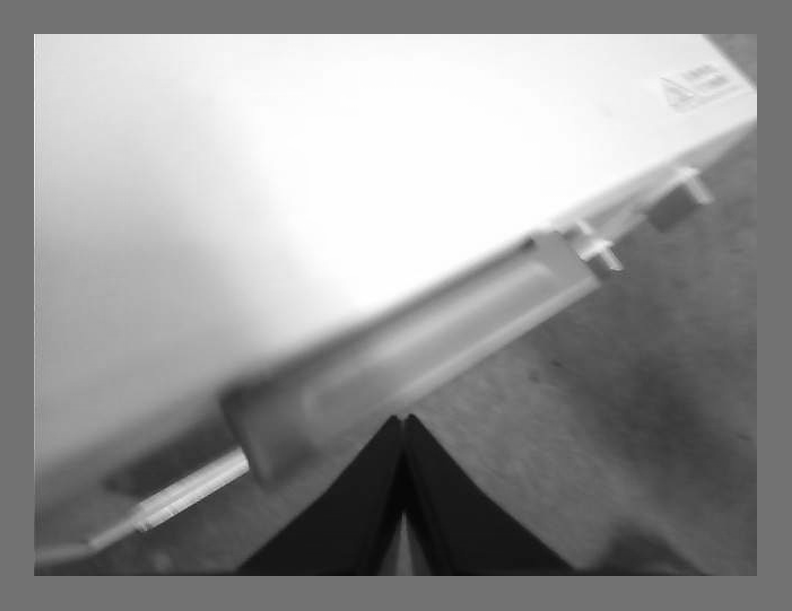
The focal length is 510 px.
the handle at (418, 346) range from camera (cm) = 16.2
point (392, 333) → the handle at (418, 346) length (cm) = 0.9
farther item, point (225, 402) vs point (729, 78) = point (729, 78)
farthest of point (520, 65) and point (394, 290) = point (520, 65)
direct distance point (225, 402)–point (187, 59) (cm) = 11.3
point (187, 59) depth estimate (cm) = 16.9
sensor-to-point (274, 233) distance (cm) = 14.9
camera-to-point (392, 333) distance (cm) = 16.2
